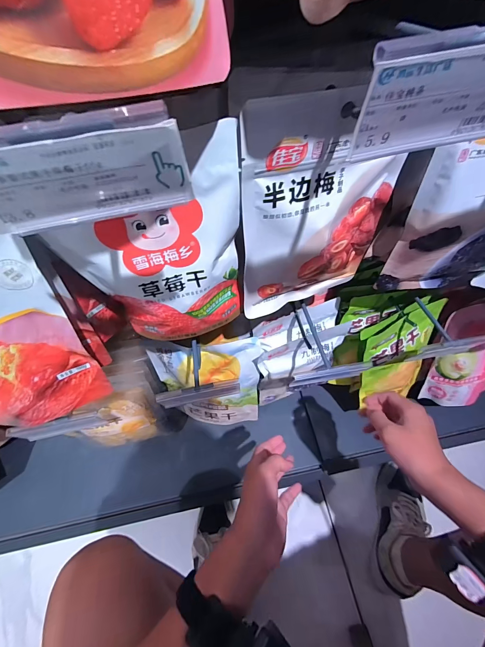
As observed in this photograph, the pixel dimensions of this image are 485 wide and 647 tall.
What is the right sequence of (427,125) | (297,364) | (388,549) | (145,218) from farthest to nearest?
(388,549) > (297,364) > (145,218) > (427,125)

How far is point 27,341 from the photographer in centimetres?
26.2

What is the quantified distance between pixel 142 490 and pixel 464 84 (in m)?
0.720

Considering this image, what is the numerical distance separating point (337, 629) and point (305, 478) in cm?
28.6

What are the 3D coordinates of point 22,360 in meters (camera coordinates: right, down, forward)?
(-0.202, 0.034, 0.268)

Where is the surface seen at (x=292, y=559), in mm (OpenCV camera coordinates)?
(117, 551, 682)

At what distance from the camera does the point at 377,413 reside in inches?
14.81

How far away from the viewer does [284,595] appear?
65.3 centimetres

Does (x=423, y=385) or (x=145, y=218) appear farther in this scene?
(x=423, y=385)

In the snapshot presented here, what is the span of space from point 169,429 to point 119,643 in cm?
39.4

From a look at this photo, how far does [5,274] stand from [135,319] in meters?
0.129

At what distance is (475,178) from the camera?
258 mm

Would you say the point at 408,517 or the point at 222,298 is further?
the point at 408,517

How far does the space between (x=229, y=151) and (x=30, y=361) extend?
10.01 inches

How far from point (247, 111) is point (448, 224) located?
231 mm

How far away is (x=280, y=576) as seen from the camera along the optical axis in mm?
671

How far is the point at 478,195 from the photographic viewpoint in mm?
270

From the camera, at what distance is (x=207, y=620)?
24.8cm

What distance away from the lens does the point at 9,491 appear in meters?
0.619

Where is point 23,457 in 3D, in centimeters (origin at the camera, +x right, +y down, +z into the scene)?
(-47.7, 29.3, 63.5)

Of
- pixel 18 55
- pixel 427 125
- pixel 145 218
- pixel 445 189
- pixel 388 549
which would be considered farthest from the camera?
pixel 388 549

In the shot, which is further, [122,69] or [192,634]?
[192,634]

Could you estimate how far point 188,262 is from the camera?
26.3cm
